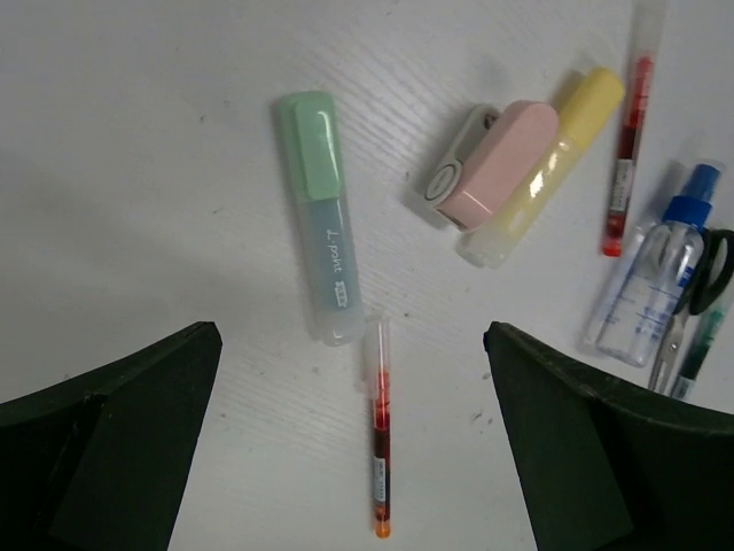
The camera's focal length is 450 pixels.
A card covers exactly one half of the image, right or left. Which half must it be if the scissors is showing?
left

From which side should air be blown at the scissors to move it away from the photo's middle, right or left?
left

